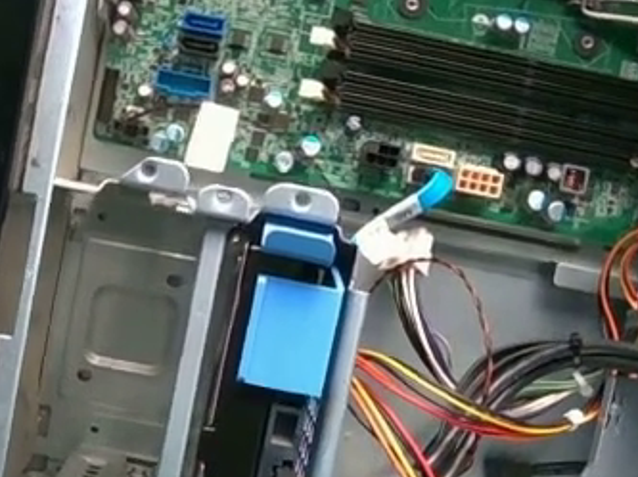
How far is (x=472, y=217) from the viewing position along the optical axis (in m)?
0.343

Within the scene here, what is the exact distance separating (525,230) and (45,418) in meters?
0.229

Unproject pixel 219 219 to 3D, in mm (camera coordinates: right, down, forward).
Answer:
(-24, -4, 180)

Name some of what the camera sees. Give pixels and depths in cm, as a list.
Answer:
- disk [284,380]: 18.1 cm

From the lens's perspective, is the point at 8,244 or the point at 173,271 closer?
the point at 8,244

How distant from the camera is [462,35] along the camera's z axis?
0.330 metres

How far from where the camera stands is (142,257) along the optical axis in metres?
0.330

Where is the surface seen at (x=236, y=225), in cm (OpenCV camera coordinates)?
(-2.0, -0.3, 18.2)

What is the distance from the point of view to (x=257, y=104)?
319 mm

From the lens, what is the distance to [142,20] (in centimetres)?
31.2

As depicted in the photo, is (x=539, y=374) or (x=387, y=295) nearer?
(x=539, y=374)

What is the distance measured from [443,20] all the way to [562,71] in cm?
5.4

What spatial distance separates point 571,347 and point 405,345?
0.234 ft

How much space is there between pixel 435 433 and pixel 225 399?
5.55 inches

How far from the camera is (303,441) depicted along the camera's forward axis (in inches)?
7.45

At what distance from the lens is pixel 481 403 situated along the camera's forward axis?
0.279m

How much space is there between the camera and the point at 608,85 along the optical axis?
333mm

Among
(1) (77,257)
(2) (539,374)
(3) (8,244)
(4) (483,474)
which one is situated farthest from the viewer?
(4) (483,474)
